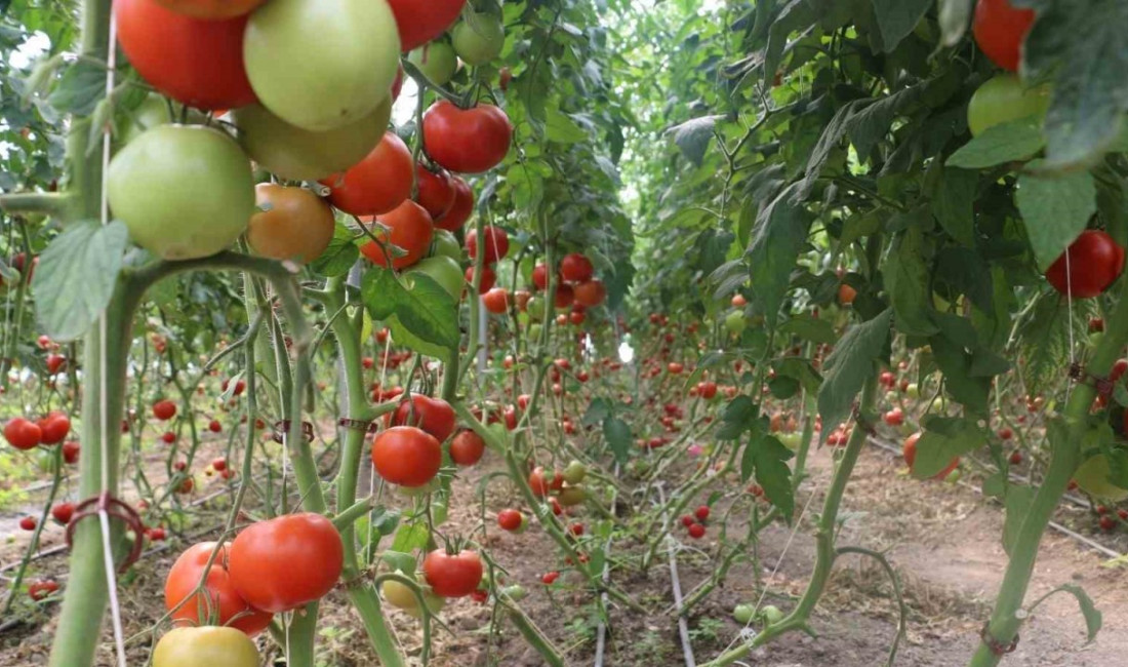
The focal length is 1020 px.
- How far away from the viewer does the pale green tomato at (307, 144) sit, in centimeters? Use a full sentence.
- The range from the camera to the pale green tomato at (307, 144) is 50.7cm.
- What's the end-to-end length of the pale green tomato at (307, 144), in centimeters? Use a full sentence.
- Tip to tip, the pale green tomato at (307, 144) measures about 7.1cm.
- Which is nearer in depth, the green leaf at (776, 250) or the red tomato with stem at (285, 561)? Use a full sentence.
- Checking the green leaf at (776, 250) against the red tomato with stem at (285, 561), the one with less depth is the red tomato with stem.
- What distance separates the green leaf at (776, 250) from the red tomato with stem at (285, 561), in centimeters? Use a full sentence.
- Taking depth into account, the green leaf at (776, 250) and the red tomato with stem at (285, 561) are 47.9cm apart.
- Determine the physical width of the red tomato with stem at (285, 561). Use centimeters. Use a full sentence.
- The red tomato with stem at (285, 561) measures 7.6cm across.
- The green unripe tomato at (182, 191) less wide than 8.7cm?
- Yes.
